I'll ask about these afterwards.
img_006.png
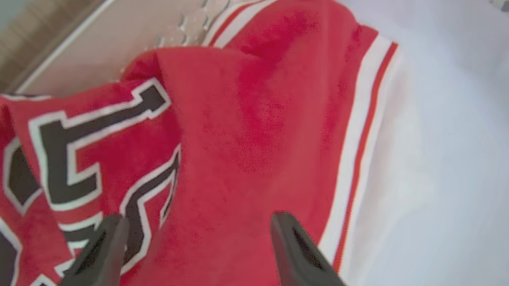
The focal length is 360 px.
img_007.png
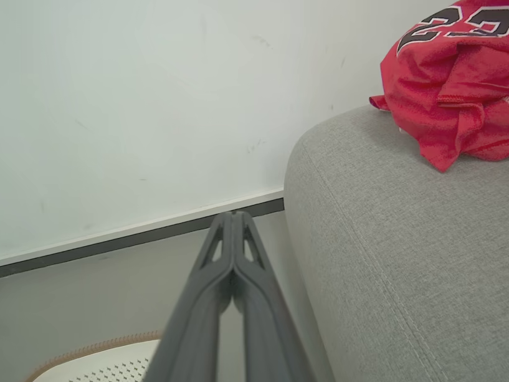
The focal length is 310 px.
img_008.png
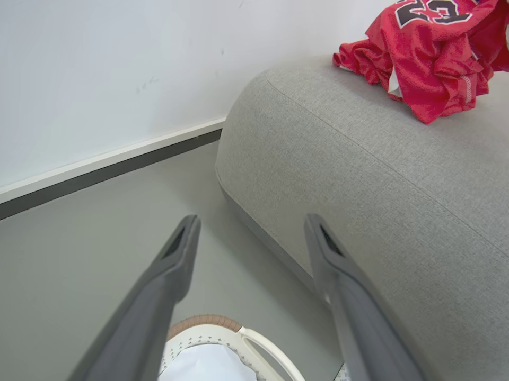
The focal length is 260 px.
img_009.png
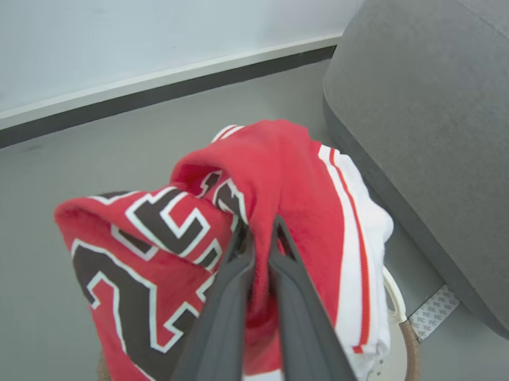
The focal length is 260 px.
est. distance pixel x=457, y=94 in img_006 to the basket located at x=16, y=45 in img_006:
0.193 meters
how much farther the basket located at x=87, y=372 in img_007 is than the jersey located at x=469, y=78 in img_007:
0.188 meters
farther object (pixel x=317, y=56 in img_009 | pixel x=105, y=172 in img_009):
pixel x=317, y=56 in img_009
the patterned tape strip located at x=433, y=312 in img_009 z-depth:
0.440 meters
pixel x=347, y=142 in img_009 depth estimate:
0.501 meters
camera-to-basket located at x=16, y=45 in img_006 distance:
0.101 meters
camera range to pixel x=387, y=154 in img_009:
0.414 meters
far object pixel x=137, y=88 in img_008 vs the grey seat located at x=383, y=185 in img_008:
pixel x=137, y=88 in img_008
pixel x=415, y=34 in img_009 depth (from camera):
0.326 meters
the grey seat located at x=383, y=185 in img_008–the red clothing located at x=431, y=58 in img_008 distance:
0.174 meters
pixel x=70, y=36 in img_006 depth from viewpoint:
0.115 meters
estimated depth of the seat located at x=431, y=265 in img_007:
0.228 meters
